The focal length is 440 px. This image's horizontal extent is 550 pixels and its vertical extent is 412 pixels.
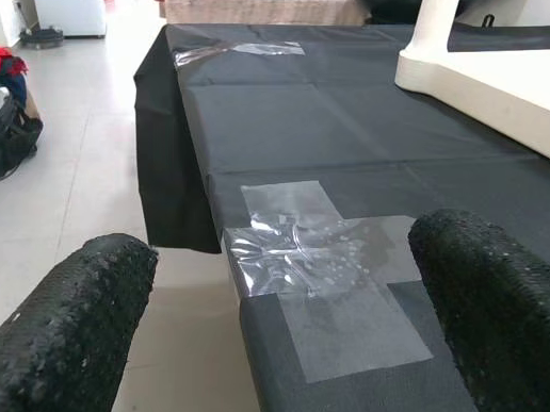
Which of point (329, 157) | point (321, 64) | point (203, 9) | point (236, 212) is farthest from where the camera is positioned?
point (203, 9)

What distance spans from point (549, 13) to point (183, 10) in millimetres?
880

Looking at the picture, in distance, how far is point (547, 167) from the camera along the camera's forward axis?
34.9cm

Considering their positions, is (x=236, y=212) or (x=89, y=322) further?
(x=236, y=212)

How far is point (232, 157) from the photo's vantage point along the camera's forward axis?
333 millimetres

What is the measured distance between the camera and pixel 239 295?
215 mm

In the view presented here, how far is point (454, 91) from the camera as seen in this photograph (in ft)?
1.498

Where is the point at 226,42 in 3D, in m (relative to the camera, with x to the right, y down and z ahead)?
(-0.071, -0.239, 0.638)

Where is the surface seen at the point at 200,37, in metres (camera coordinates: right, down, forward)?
(-0.111, -0.252, 0.654)

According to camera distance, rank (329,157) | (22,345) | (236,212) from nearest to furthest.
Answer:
(22,345), (236,212), (329,157)

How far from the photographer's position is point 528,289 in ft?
0.229

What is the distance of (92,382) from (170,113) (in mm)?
822

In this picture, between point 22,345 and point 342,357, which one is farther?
point 342,357

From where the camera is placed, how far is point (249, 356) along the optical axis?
18.9cm

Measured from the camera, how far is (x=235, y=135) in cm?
36.6

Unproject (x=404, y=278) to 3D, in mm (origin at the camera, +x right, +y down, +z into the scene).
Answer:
(66, 37, 225)

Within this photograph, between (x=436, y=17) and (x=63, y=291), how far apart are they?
1.726ft

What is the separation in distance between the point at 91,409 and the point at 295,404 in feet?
0.352

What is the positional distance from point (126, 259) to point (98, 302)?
0.051 ft

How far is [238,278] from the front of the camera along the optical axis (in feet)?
0.731

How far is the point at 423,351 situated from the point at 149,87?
2.452 feet

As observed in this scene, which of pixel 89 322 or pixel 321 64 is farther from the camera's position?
pixel 321 64

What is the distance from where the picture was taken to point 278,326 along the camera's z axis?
0.193 m
